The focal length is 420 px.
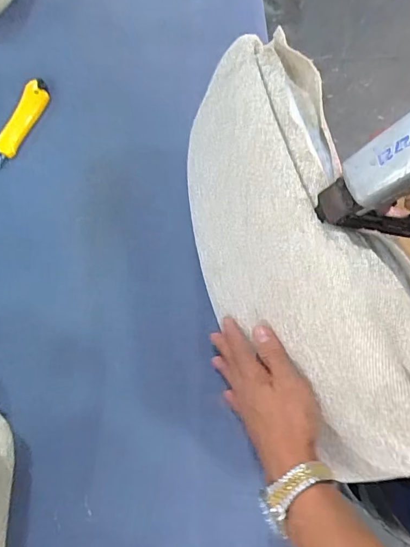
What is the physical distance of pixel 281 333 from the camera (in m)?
0.39

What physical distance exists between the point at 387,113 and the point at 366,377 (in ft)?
5.26

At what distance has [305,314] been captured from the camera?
359 mm

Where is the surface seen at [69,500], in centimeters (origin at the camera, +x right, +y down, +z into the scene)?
(-14.0, 23.6, 44.0)

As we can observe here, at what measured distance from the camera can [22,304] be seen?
53.8cm

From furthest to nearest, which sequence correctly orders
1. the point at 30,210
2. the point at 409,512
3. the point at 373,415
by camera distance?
1. the point at 30,210
2. the point at 409,512
3. the point at 373,415

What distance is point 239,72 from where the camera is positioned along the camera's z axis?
17.02 inches

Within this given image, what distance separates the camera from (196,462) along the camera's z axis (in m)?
0.46

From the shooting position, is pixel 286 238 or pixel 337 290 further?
pixel 286 238

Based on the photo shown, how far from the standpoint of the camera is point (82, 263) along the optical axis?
569 mm

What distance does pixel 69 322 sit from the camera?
53.1 centimetres

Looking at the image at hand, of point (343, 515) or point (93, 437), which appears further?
point (93, 437)

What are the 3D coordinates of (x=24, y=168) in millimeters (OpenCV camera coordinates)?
(-258, -150, 599)

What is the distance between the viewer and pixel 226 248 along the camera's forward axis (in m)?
0.45

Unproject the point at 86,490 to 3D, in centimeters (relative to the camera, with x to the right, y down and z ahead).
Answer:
(-12.4, 22.8, 44.6)

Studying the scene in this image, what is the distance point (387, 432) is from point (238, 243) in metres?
0.21

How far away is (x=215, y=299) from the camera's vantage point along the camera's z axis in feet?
1.61

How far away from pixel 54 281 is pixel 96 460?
0.23 meters

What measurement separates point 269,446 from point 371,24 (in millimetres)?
1846

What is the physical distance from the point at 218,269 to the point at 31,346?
246mm

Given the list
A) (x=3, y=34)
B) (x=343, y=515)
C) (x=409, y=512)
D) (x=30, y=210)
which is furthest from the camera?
(x=3, y=34)

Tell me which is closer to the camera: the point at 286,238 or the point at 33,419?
the point at 286,238

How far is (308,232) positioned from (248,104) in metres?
0.15
